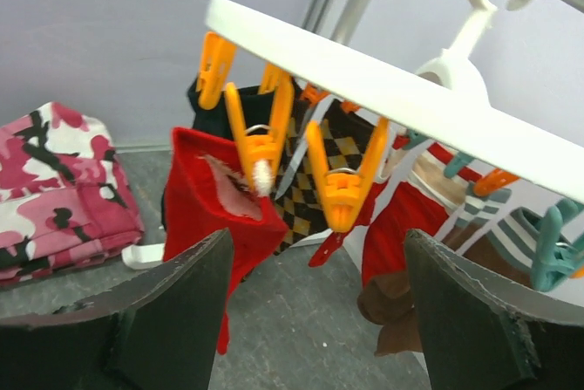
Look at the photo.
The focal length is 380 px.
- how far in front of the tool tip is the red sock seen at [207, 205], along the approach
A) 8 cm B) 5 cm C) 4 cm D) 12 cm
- C) 4 cm
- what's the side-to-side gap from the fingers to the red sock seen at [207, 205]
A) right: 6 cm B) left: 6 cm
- B) left: 6 cm
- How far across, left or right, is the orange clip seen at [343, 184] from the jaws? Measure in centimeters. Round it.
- Right: 1 cm.
